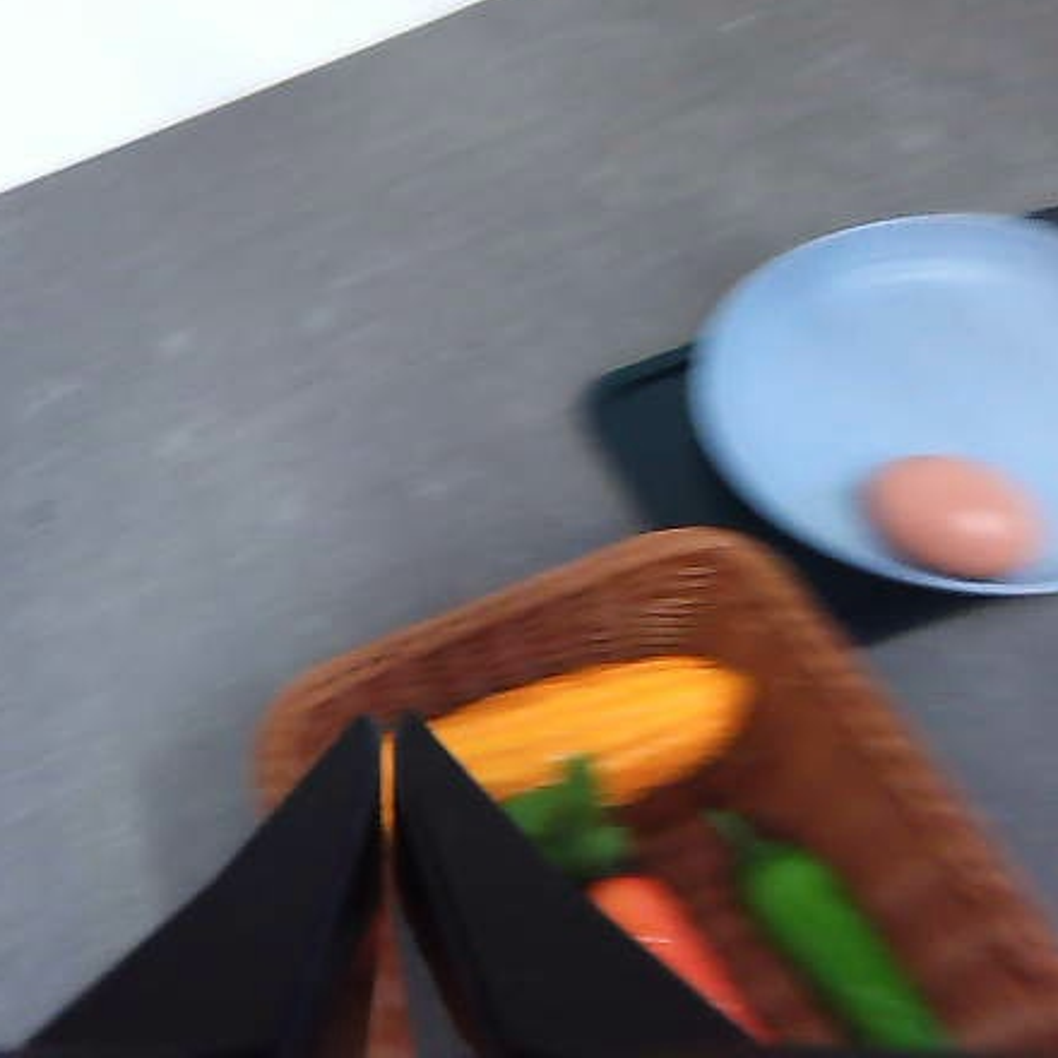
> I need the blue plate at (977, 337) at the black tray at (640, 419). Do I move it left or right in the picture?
left
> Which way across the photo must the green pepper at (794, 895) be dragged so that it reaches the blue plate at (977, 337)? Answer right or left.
right
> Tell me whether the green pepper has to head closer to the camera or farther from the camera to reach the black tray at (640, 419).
farther
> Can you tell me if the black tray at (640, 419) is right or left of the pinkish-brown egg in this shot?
left
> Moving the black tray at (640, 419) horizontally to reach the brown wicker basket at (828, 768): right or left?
right
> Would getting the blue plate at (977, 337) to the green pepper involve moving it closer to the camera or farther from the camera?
closer
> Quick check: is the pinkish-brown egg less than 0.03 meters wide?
no
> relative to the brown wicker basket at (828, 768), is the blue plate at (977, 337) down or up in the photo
up
